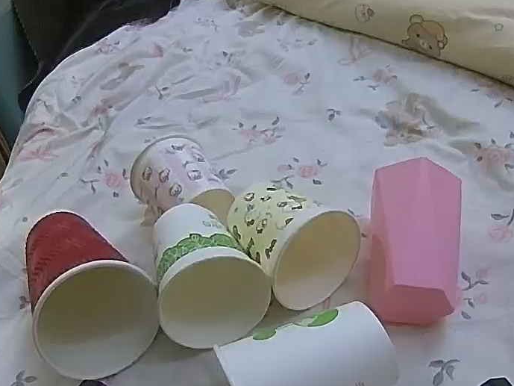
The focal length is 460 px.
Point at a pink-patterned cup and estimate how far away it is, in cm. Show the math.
Position in the image: (175, 175)
Endpoints: (148, 210), (211, 165)
Size in the image = sqrt((211 - 148)**2 + (210 - 165)**2) = 77 px
Actual size ~ 6.0 cm
Distance = focal length * actual size / size in the image = 460 * 6.0 / 77 = 35.8 cm
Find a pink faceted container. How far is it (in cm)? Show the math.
Position in the image: (414, 242)
Endpoints: (371, 240), (460, 243)
Size in the image = sqrt((460 - 371)**2 + (243 - 240)**2) = 89 px
Actual size ~ 5.6 cm
Distance = focal length * actual size / size in the image = 460 * 5.6 / 89 = 28.9 cm
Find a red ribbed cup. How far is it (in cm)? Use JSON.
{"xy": [82, 290], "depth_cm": 25.7}
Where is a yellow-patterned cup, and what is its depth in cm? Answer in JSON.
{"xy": [298, 246], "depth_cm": 27.2}
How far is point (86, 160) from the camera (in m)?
0.445
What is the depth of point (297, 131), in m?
0.443
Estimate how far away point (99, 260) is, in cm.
25.1
